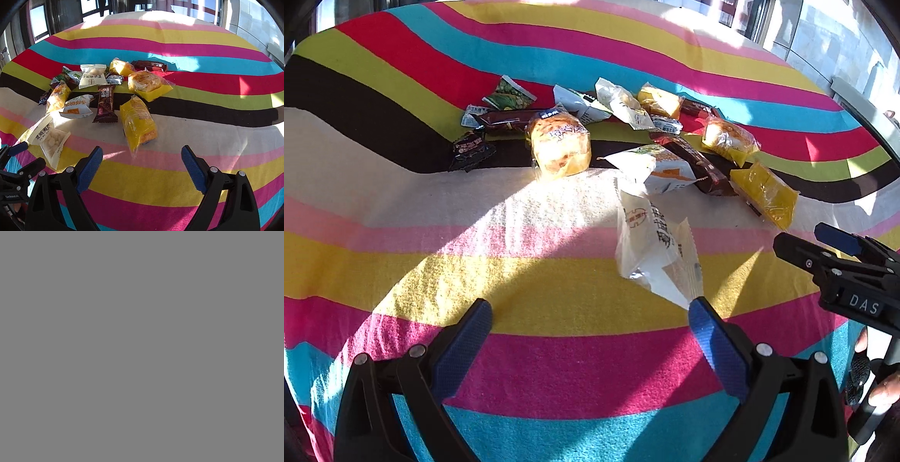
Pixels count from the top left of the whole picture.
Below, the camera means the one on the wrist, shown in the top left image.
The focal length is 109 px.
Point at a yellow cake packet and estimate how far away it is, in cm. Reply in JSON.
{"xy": [138, 121], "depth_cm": 11.8}
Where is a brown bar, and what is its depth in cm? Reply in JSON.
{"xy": [105, 104], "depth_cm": 16.4}
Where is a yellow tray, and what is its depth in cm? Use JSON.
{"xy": [145, 82], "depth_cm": 16.7}
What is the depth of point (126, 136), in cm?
12.9
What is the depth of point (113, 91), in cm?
19.7
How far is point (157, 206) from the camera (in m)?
0.090
